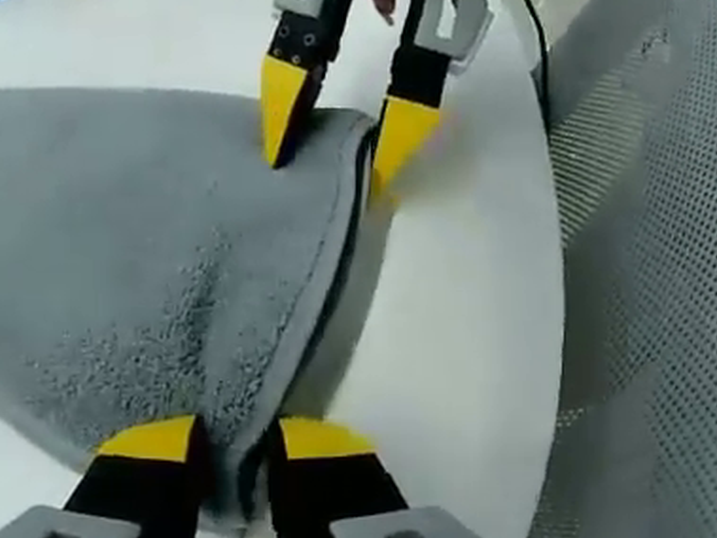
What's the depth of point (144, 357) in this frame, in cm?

Close to 11.7 centimeters.

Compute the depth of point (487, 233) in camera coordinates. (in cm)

I'd estimate 17.4 centimeters.

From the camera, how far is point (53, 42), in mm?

Looks like 264 millimeters.

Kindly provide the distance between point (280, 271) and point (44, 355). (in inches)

Close to 3.7 inches.

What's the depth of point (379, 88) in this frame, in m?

Somewhere near 0.224 meters.

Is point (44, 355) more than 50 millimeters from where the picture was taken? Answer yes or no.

yes

